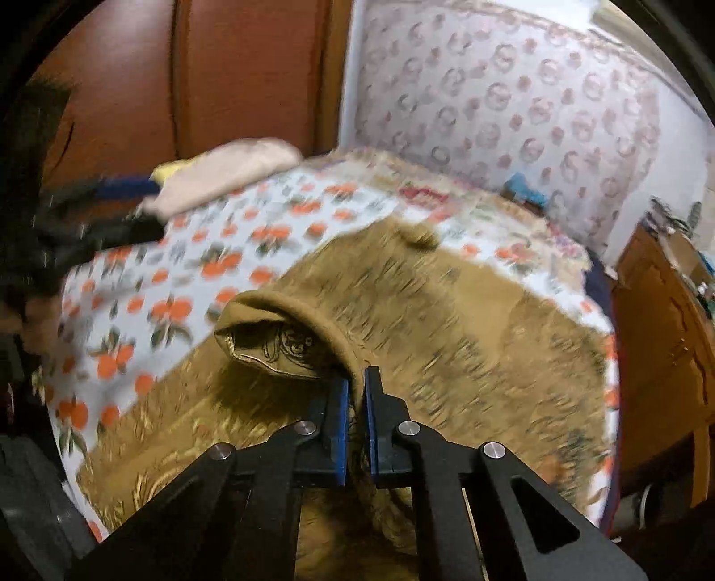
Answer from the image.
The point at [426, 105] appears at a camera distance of 1.5 m.
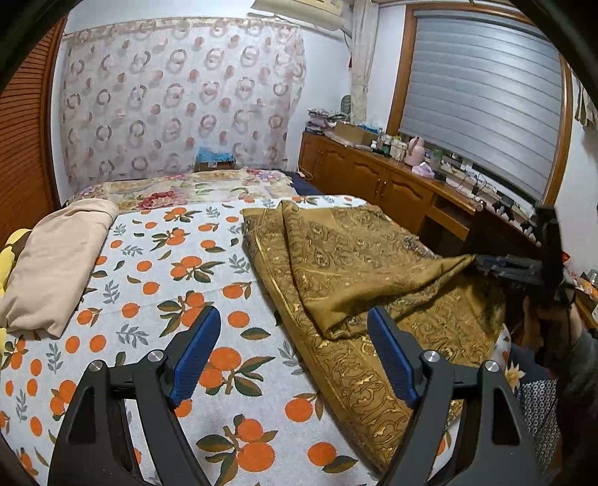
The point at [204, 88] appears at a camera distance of 1.4 m.
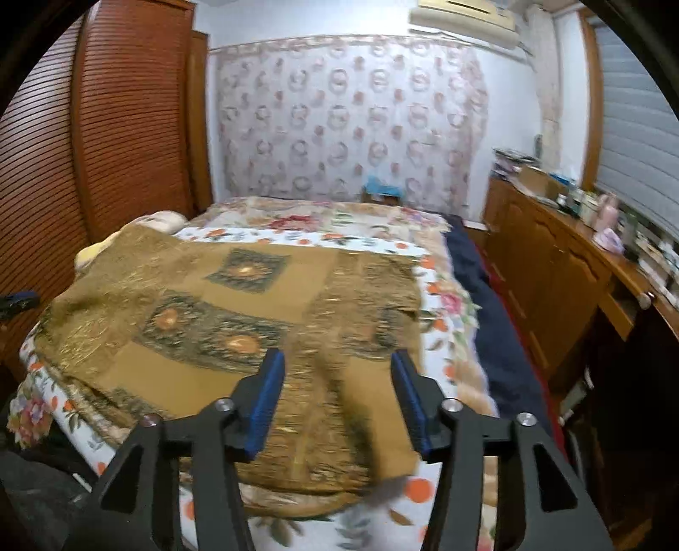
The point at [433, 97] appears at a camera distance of 1.5 m.
